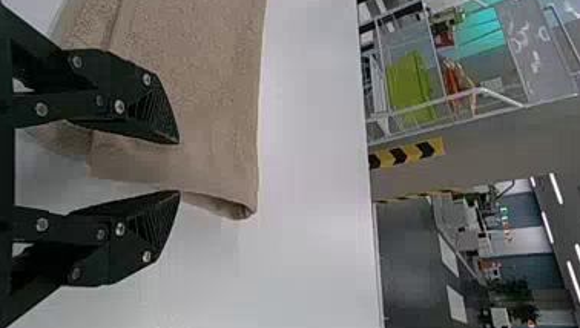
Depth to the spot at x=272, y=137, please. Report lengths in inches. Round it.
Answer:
In camera coordinates, the spot at x=272, y=137 has a depth of 16 in.
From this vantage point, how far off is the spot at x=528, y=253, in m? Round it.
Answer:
In this image, the depth of the spot at x=528, y=253 is roughly 11.36 m.
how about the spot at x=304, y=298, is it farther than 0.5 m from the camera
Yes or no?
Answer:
No
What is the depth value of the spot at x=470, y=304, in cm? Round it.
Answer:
From where the picture was taken, the spot at x=470, y=304 is about 796 cm away.
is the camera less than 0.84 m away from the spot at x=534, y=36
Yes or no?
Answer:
No
